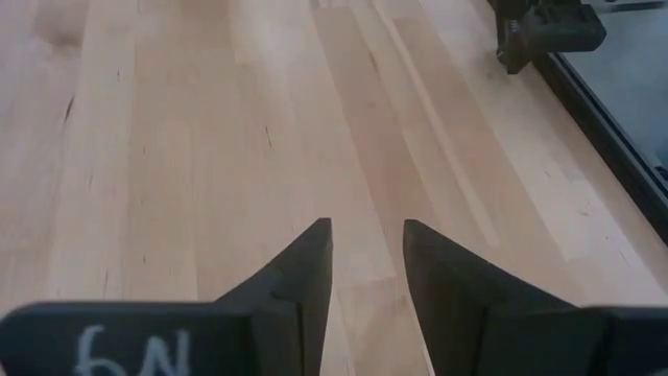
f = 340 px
camera to the spot at pixel [223, 56] distance pls
Answer: 33.9 centimeters.
Quick check: how far is the spot at pixel [234, 43] from the spot at pixel [292, 213]?
Answer: 20.4 centimeters.
For the spot at pixel [330, 59] and the spot at pixel [51, 256], whose distance to the camera is larger?
Answer: The spot at pixel [330, 59].
Depth to the spot at pixel [188, 235], please.
Answer: 24.4 centimeters.
Given the spot at pixel [234, 43] and the spot at pixel [292, 213], return the one closer to the camera.
Answer: The spot at pixel [292, 213].
Estimate depth: the spot at pixel [106, 266].
Answer: 22.7 centimeters.
